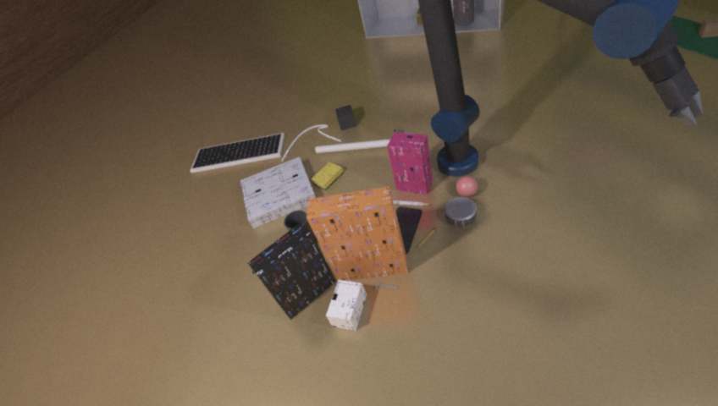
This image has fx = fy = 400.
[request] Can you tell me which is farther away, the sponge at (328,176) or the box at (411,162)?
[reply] the sponge
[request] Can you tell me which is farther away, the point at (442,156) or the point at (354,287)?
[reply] the point at (442,156)
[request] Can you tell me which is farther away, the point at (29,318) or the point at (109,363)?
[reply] the point at (29,318)
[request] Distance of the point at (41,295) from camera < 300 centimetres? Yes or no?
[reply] yes
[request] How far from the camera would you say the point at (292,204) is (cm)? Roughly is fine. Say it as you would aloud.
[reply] one hundred twenty-five centimetres
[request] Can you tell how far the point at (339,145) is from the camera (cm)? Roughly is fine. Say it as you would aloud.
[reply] one hundred forty-one centimetres
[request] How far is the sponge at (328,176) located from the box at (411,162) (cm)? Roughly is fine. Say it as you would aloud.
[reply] thirty-one centimetres
